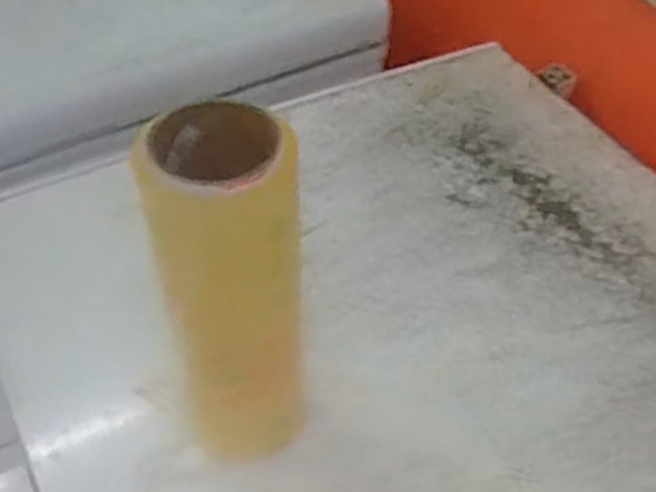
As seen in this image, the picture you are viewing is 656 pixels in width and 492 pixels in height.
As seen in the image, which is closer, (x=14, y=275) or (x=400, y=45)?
(x=14, y=275)

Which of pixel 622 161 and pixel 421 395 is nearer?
pixel 421 395

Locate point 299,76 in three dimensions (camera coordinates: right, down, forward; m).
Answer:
(-0.042, -0.254, 1.230)

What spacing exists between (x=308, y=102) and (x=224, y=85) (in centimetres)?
16.3

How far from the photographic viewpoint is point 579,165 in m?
1.002

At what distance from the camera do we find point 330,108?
1.059m

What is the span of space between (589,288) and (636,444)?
18.4cm

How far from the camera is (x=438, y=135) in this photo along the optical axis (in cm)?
103.4

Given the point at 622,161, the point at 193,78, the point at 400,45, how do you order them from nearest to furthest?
the point at 622,161 < the point at 193,78 < the point at 400,45

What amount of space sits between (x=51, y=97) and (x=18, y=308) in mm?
387

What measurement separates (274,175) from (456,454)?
12.80 inches

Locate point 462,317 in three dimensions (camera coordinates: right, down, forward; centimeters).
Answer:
(13.4, 7.2, 82.2)

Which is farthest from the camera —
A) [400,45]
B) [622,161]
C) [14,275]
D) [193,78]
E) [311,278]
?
[400,45]

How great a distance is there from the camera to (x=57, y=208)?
3.091 feet

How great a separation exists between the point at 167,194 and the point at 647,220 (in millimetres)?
628

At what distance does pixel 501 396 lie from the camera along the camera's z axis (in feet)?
2.469

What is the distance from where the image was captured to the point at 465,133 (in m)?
1.040

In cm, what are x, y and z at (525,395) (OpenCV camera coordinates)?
(18.2, 13.8, 75.6)

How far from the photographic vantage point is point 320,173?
0.939 metres

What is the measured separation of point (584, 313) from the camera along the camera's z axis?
2.730 ft

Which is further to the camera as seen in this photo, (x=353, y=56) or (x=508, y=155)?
(x=353, y=56)

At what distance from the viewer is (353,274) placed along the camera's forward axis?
2.736ft

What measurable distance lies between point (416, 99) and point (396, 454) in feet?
1.779
